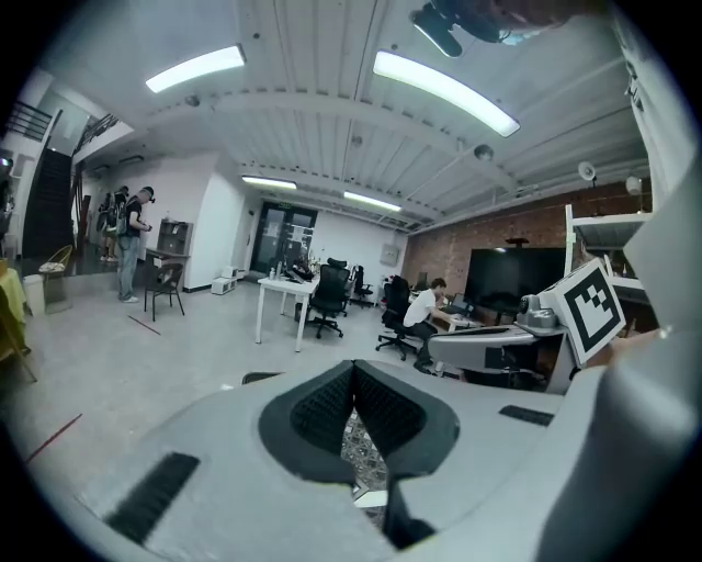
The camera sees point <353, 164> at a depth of 99.4 in.
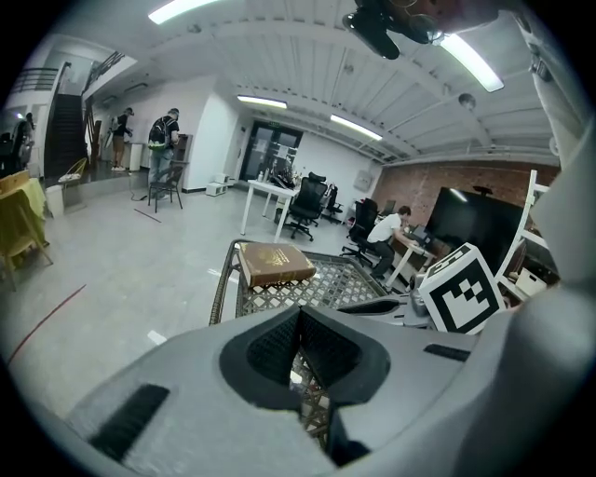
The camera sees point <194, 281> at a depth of 36.8 in.
